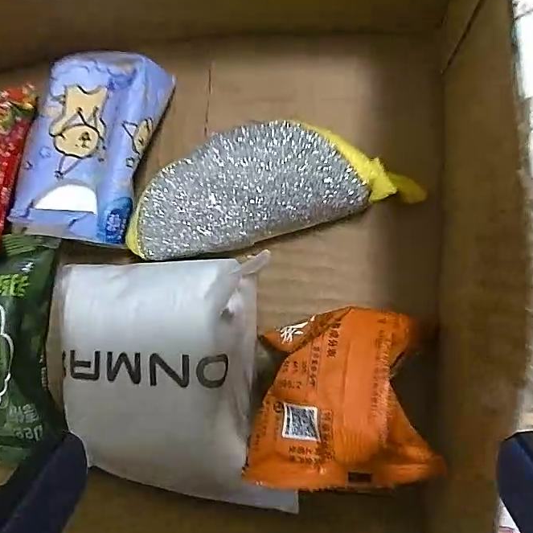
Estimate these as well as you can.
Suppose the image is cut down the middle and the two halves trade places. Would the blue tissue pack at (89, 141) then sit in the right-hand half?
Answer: yes
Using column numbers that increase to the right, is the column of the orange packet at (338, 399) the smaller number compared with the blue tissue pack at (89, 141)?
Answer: no
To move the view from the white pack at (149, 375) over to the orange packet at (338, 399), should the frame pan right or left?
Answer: right
